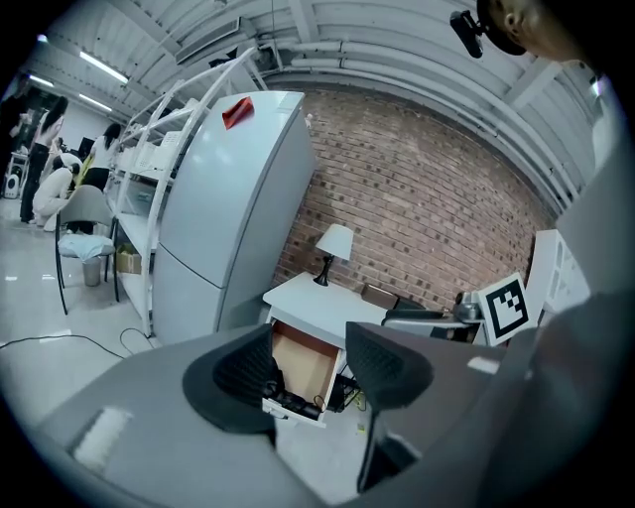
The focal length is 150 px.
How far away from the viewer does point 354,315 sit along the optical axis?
0.64 metres

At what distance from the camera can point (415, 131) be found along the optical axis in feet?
3.03

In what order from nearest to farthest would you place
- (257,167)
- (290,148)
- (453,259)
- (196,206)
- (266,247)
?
1. (257,167)
2. (196,206)
3. (290,148)
4. (266,247)
5. (453,259)

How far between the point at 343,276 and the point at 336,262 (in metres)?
0.11

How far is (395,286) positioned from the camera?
0.97 meters

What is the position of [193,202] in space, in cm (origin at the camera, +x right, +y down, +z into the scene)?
(-51.6, -21.0, 51.3)

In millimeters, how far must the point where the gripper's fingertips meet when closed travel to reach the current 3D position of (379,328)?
45

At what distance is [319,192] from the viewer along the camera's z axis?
1.06 m

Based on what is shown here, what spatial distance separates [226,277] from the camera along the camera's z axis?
0.52 metres

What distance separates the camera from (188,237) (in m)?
0.52

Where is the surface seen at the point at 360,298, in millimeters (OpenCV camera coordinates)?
(284, 293, 919)

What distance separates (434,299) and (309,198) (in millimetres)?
1204

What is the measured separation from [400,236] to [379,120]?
1.01 m

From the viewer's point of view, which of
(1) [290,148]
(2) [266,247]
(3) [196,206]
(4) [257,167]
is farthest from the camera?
(2) [266,247]

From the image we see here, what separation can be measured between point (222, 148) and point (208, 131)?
191 millimetres

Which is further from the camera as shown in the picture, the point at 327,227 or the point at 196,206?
the point at 327,227

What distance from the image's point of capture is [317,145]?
1059mm

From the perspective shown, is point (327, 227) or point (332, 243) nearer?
point (332, 243)

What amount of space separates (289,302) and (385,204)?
907 mm

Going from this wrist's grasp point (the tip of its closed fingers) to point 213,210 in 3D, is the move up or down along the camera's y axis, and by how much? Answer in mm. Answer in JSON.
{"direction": "up", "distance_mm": 212}

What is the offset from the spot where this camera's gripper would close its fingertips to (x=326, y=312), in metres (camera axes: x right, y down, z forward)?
(0.034, 0.185, 0.464)

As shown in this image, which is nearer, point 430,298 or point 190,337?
point 190,337

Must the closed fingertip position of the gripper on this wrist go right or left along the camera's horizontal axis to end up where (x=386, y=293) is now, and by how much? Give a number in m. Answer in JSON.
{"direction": "right", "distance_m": 0.425}

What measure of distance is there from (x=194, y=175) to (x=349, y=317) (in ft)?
3.04

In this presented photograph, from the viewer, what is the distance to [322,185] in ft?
3.45

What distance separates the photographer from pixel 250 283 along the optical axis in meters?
0.74

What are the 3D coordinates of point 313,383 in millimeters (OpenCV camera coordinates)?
(-13, 505, 469)
